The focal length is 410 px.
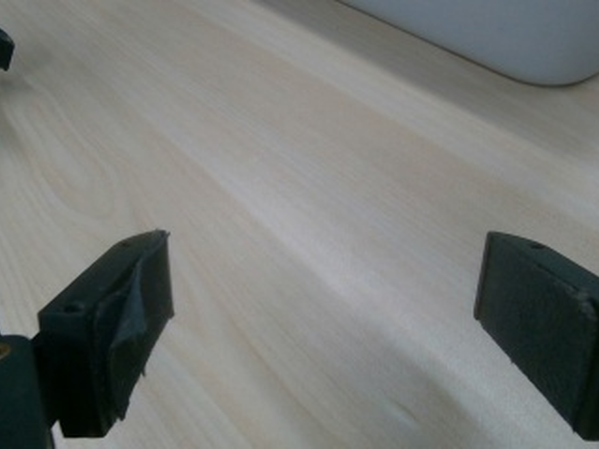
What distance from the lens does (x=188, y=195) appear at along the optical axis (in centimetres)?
19.1

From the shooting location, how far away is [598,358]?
0.221 ft

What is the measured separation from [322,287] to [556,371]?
9.0 centimetres

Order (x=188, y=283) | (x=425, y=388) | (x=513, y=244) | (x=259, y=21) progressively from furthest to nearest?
(x=259, y=21)
(x=188, y=283)
(x=425, y=388)
(x=513, y=244)

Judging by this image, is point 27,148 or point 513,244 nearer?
point 513,244

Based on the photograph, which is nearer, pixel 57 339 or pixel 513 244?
pixel 57 339

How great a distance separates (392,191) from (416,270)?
0.04m

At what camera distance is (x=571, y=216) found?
157 mm

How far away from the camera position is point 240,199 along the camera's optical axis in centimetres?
18.5

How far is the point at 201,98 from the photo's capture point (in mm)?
228

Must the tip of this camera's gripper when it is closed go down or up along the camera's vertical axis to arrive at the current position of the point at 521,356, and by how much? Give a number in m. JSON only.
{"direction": "down", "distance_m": 0.021}

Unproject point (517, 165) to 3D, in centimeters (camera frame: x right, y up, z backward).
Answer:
(9.1, 2.5, -17.3)

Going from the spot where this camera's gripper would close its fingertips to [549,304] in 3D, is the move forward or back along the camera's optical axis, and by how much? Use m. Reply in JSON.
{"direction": "back", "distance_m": 0.036}

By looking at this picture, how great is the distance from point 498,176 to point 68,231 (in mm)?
196

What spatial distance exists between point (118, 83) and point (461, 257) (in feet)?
0.72

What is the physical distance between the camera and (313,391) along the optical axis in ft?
0.45

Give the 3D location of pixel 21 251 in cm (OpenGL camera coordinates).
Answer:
(-13.2, -1.3, -18.8)

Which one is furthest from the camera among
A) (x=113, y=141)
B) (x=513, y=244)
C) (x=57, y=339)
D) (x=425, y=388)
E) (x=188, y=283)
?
(x=113, y=141)

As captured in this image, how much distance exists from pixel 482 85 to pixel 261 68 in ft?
0.39

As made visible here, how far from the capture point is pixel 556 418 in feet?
0.41

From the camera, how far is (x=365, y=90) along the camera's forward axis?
211 millimetres

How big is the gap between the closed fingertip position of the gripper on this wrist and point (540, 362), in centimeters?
5.7

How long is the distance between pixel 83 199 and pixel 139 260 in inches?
5.64

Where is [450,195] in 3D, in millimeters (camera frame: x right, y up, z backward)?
(62, 12, -170)

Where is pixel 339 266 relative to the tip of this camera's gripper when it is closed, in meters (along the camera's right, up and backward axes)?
(0.011, -0.010, -0.048)

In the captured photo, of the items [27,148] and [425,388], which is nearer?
[425,388]

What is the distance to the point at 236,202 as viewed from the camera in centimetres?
18.4
